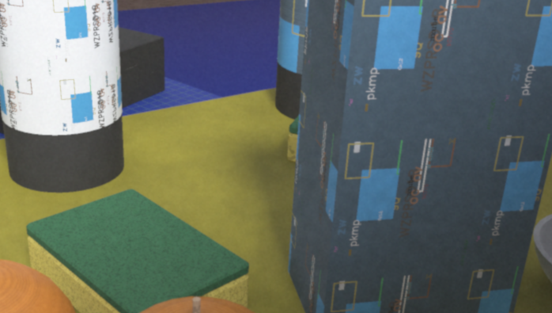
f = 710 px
- Work out how far the point at (475, 32) is from the camera's viewpoint.
- around 27.7cm
- what depth is the point at (384, 251) at
- around 31.2cm
- how far away is the point at (384, 251) from the sponge at (130, 259)
- around 12.0cm
- Which is closest to the camera between the sponge at (130, 259) and the point at (391, 122)?
- the point at (391, 122)
- Find the real distance, not the image one, between the point at (50, 133) and the point at (297, 272).
- around 18.1cm
- Camera distance of the point at (437, 250)?
- around 31.8cm
- Tell me the distance between the camera and the point at (50, 133).
- around 43.6cm
- i need the depth for the point at (297, 272)
- around 36.4cm
